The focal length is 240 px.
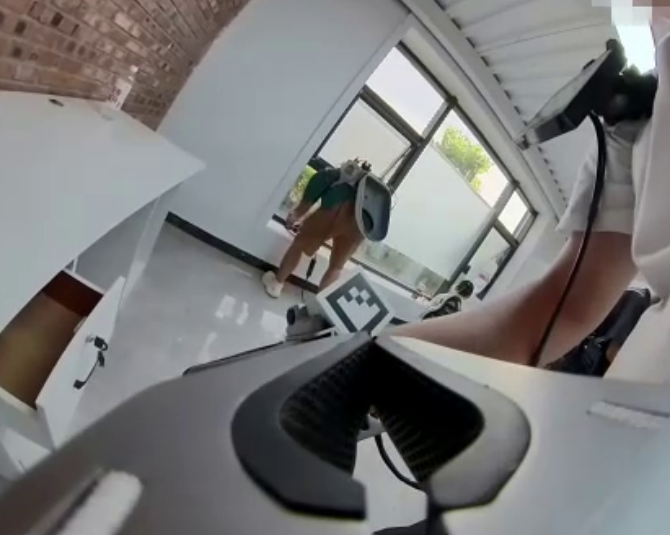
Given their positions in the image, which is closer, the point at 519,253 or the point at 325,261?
the point at 325,261

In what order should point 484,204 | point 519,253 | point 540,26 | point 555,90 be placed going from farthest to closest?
point 519,253, point 484,204, point 555,90, point 540,26

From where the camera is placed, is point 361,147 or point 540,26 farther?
point 361,147

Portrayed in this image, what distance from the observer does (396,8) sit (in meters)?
1.41

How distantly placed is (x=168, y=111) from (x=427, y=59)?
8.239 feet

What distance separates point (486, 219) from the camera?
3.21 m

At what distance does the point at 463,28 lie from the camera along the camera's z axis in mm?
1444

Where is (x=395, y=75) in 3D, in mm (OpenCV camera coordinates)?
(587, -1978, 2009)

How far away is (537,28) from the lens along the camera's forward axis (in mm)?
934

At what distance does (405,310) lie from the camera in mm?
3107

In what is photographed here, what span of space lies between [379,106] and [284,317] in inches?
85.14

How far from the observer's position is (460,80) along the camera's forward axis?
185.5 centimetres

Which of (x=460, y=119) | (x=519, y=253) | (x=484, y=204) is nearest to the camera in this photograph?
(x=460, y=119)

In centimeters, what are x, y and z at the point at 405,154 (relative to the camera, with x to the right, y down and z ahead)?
(76.9, -125.4, 245.6)

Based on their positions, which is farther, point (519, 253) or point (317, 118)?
point (519, 253)

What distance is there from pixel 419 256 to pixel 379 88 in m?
2.15

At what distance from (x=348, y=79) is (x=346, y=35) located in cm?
39.5

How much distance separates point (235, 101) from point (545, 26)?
2535 mm

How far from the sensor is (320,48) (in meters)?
1.51

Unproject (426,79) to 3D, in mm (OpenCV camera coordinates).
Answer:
(972, -2057, 2075)

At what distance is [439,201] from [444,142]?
0.75 meters

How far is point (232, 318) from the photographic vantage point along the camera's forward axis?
157.2 centimetres

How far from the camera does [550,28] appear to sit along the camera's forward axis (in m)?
0.85
